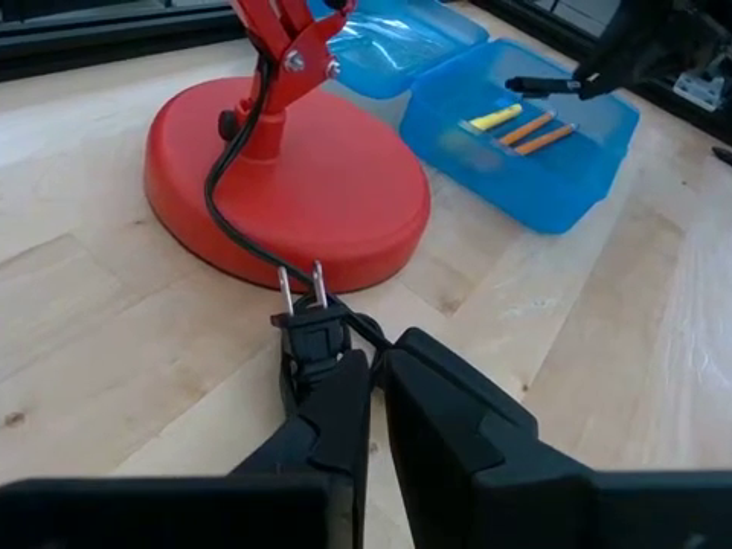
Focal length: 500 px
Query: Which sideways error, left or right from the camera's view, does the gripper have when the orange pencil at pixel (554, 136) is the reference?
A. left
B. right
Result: A
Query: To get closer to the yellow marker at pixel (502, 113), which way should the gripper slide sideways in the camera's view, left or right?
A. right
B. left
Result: A
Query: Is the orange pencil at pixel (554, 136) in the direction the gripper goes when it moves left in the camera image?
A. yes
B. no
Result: B
